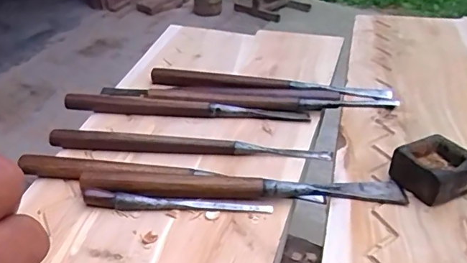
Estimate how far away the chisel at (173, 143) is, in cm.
42.7
